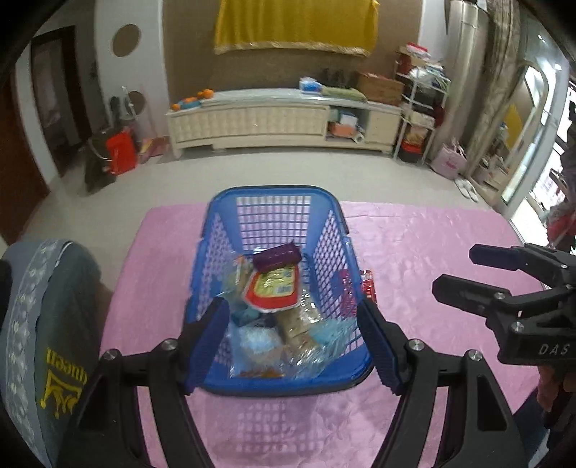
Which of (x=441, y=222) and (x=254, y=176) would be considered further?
(x=254, y=176)

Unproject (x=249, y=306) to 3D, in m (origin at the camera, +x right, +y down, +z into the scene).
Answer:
(-0.056, 0.086, 0.279)

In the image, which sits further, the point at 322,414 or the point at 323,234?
the point at 323,234

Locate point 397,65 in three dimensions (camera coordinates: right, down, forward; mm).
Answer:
(865, -1429, 1206)

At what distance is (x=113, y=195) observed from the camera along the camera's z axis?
1170mm

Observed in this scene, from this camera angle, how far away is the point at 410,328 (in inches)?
12.03

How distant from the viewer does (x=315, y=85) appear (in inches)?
47.68

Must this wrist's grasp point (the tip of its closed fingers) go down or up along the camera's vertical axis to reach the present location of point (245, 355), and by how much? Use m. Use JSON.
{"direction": "down", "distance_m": 0.097}

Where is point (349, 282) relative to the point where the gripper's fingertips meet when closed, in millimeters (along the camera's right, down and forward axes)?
(64, 11, 106)

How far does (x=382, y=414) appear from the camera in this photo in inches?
8.55

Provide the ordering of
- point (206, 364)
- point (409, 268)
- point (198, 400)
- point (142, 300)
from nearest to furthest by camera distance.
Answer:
point (206, 364), point (198, 400), point (142, 300), point (409, 268)

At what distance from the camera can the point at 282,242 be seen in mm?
382

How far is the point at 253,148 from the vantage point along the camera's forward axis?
1.509 metres

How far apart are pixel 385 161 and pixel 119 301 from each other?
5.790 feet

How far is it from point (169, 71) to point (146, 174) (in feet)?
2.875

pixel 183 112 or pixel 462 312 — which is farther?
pixel 183 112

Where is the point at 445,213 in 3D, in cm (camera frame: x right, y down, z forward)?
(42.8, -7.7, 50.4)

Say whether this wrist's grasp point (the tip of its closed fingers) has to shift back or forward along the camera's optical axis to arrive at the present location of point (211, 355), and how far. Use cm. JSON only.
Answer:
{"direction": "back", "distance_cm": 4.9}

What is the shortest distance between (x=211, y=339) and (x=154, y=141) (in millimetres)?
2067

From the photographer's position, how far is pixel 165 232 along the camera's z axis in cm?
41.2

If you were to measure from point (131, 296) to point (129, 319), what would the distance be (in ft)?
0.146

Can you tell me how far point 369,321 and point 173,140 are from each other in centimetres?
170.0

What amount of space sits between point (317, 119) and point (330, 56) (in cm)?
59.6

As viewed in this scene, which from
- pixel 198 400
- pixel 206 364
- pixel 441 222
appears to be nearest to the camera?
pixel 206 364

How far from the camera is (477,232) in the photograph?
46.7 cm

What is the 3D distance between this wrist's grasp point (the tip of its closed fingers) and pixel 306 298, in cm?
17.1

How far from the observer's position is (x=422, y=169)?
5.027 ft
